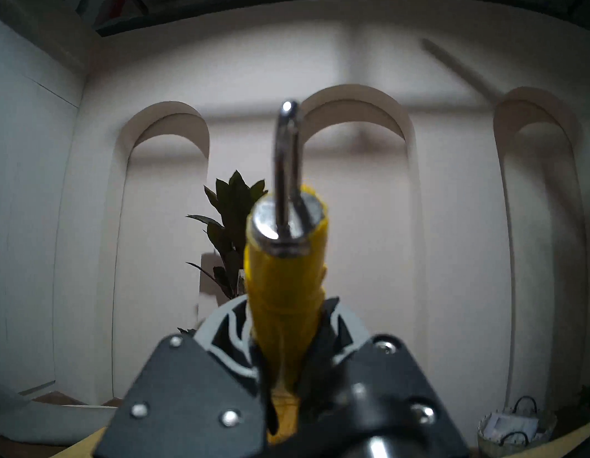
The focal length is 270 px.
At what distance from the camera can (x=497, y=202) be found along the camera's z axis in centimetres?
143.1

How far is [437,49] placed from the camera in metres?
1.58

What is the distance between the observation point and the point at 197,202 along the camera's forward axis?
6.056 ft

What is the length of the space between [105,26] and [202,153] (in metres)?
1.60

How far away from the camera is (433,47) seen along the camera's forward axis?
1588 mm

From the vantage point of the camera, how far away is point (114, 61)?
1915mm

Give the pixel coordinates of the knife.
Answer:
[285,278]

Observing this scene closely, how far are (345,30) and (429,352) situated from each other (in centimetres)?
209.1

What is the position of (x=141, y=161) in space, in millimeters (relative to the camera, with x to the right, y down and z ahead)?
(-1190, -514, 1959)

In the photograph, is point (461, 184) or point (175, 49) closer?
point (461, 184)

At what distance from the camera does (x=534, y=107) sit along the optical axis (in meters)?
1.63

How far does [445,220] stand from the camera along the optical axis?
1.46 m

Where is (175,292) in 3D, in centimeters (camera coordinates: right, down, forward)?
(-80.7, 43.4, 178.4)

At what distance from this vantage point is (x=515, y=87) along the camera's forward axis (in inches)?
58.57

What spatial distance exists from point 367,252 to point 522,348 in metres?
1.18

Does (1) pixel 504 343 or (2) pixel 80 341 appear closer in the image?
(1) pixel 504 343

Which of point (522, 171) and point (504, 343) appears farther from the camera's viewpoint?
point (522, 171)

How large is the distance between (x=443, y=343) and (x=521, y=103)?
1745 mm
